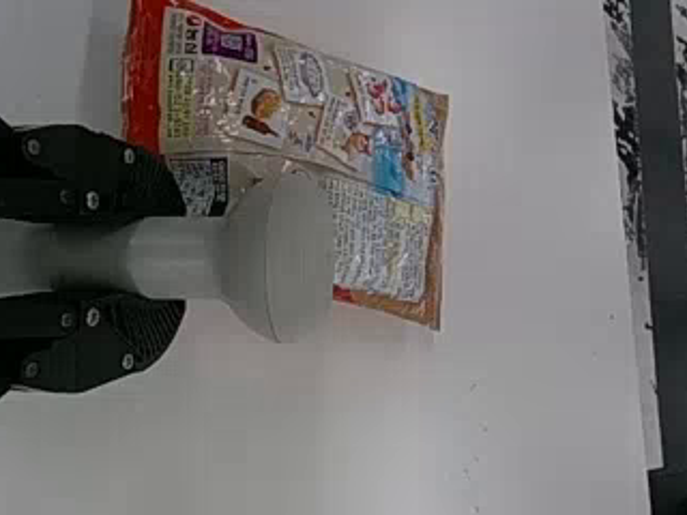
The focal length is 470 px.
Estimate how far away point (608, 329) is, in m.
0.441
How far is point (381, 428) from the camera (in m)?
0.317
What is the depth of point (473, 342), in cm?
36.3
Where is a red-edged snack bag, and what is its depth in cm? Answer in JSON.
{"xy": [252, 108], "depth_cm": 25.1}
